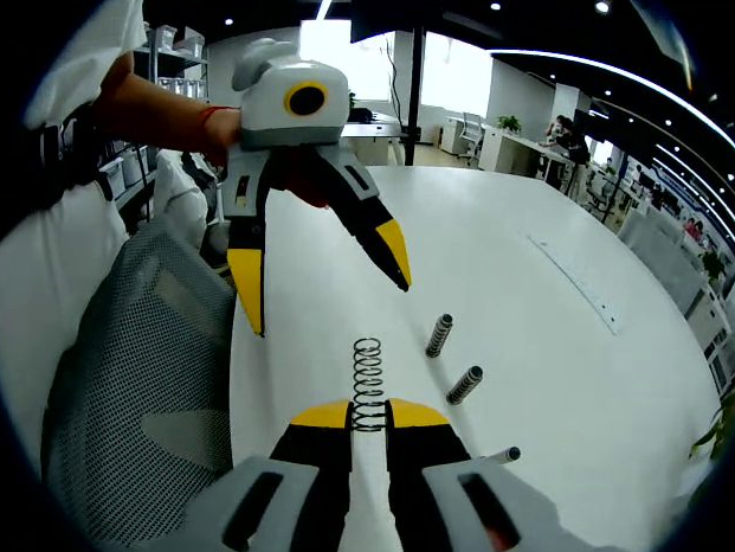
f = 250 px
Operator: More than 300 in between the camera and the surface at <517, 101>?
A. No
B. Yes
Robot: A
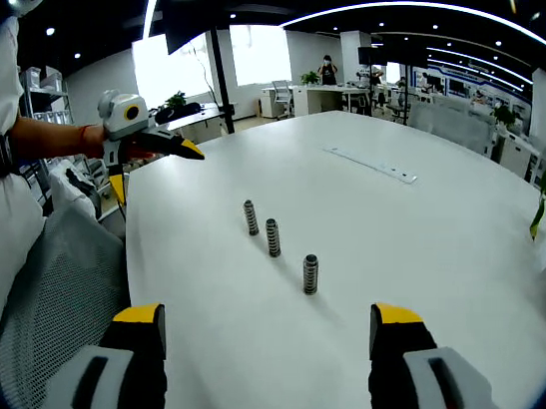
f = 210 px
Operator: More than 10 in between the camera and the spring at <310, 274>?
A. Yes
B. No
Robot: B
